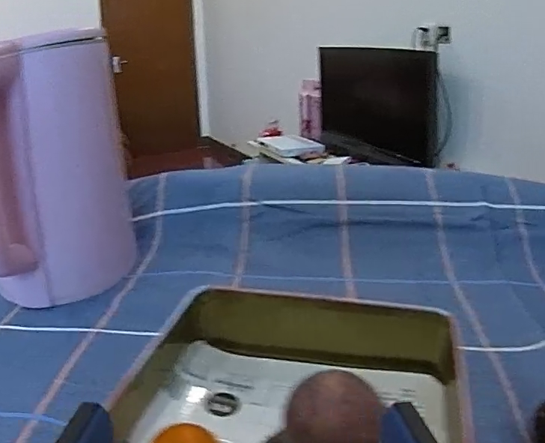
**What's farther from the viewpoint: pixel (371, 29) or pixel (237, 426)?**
pixel (371, 29)

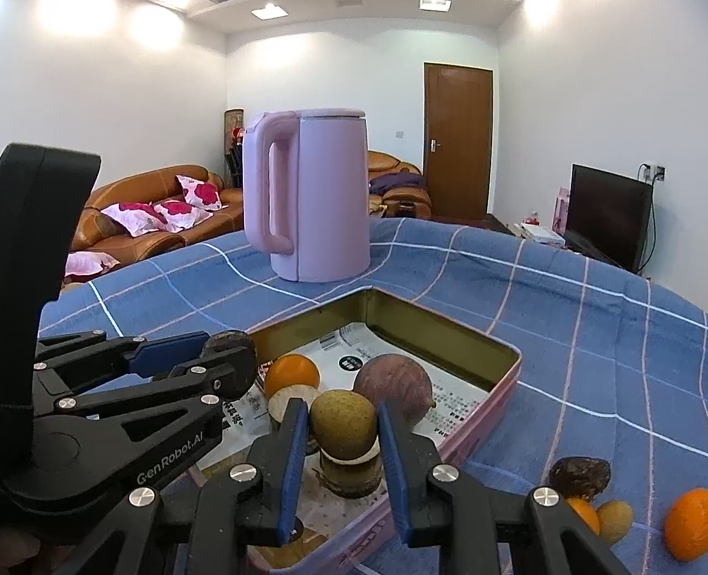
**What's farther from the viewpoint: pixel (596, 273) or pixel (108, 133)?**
pixel (108, 133)

